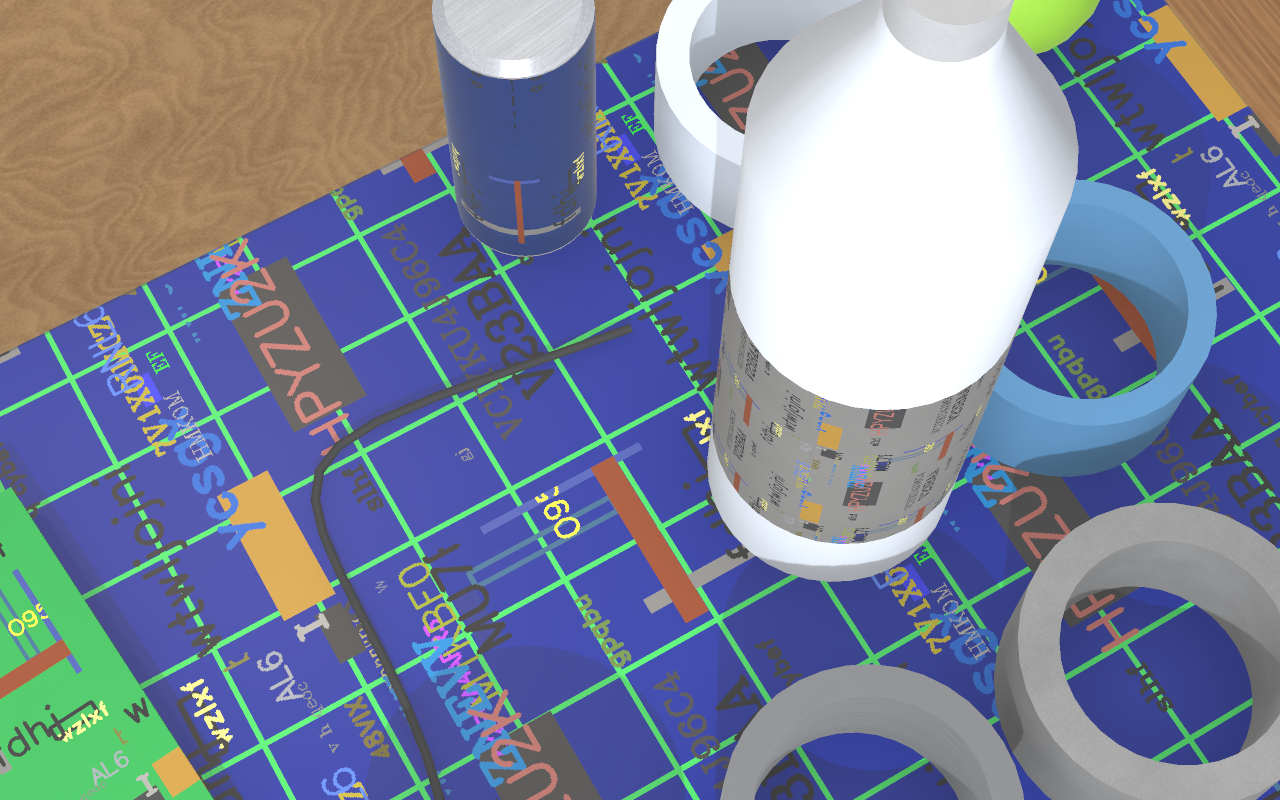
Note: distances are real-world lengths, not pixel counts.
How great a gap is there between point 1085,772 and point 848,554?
0.108 metres

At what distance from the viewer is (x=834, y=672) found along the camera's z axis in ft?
2.328

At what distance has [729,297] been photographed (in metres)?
0.650

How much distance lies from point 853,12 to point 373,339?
12.19 inches

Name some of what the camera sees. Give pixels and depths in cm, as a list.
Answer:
- bottle (879, 274): 55.7 cm
- can (520, 118): 72.5 cm

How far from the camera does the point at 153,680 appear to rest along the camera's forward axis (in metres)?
0.755

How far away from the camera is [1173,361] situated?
75.5 centimetres

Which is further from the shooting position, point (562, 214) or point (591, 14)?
point (562, 214)

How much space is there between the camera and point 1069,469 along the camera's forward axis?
78.3 centimetres

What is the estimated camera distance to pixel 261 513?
77.9 cm

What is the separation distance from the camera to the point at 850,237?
553mm

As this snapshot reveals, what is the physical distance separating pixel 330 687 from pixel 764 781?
15.3 cm

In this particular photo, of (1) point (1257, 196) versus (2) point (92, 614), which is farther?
(1) point (1257, 196)

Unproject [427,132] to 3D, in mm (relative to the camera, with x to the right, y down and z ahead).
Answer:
(-139, -175, 1431)

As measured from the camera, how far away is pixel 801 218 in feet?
1.834

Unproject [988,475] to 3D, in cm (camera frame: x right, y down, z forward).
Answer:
(12.6, 2.7, 78.9)

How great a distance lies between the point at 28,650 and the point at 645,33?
0.832 metres

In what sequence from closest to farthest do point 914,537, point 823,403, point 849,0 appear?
point 823,403 < point 914,537 < point 849,0
